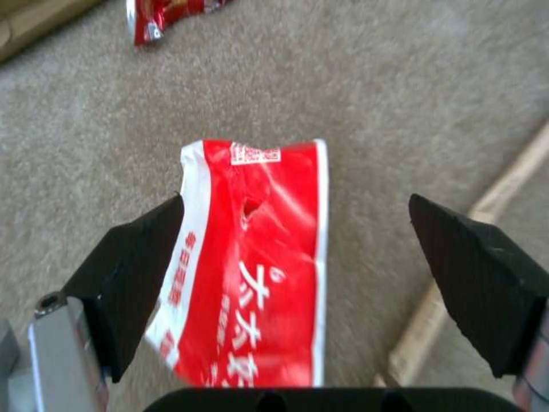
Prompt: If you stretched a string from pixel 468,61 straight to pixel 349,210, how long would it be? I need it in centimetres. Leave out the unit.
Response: 17.7

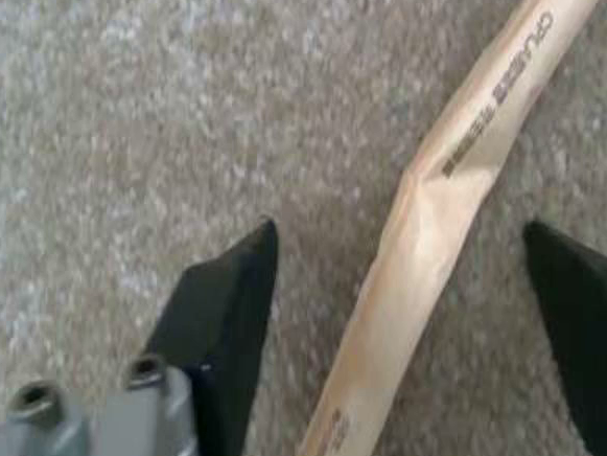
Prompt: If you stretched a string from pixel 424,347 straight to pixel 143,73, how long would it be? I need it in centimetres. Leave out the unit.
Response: 9.9

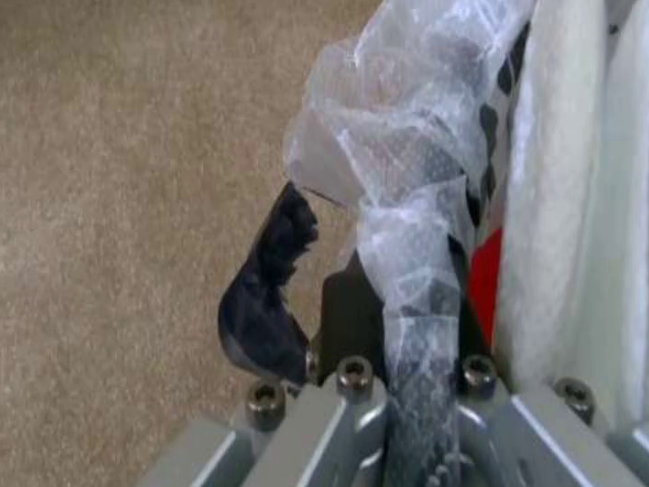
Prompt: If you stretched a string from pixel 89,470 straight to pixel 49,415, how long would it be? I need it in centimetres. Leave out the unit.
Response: 5.2

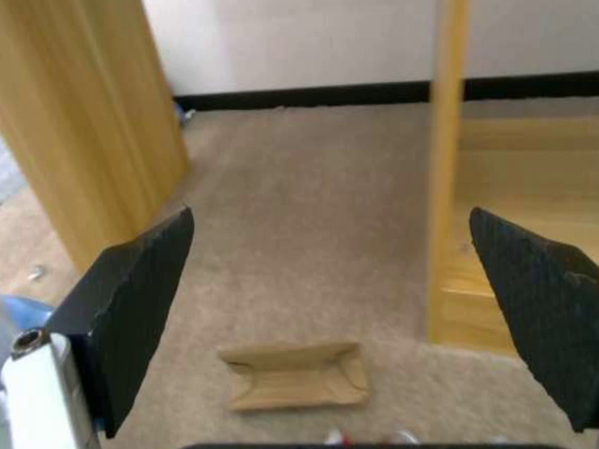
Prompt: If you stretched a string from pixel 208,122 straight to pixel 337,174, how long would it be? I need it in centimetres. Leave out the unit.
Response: 53.5

